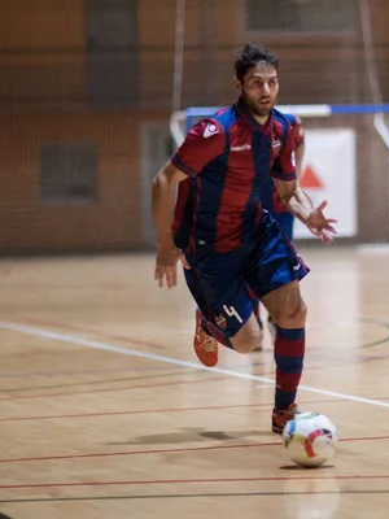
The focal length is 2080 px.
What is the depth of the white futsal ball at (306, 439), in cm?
855.6
